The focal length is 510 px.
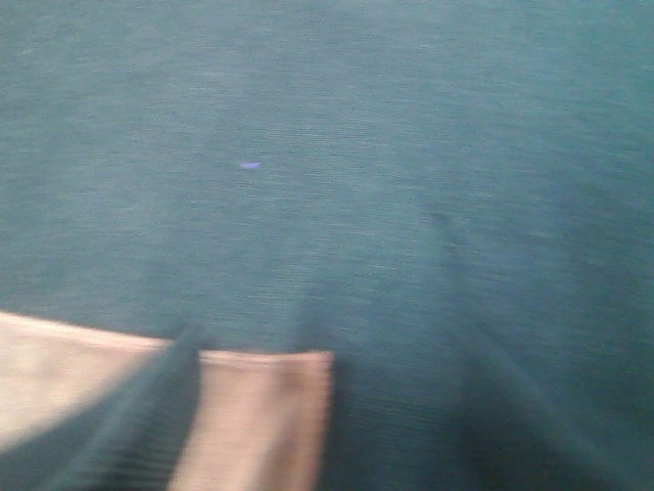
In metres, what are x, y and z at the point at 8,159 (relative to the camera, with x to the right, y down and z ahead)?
(-0.136, -0.029, 0.220)

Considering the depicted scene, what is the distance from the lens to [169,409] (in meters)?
0.09

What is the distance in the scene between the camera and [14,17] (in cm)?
27.3

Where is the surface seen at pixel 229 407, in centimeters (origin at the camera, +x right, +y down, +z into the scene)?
(-3.0, 5.5, 15.7)

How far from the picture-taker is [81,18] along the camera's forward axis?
0.885ft

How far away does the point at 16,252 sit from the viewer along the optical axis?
0.637 feet

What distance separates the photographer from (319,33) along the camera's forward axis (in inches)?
9.86

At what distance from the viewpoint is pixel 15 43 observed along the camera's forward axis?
26.1 centimetres

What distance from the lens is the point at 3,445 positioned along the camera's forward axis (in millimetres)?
157

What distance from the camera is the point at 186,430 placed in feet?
0.31

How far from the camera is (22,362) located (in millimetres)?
168

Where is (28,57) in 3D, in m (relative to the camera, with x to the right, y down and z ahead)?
(-0.147, -0.084, 0.255)
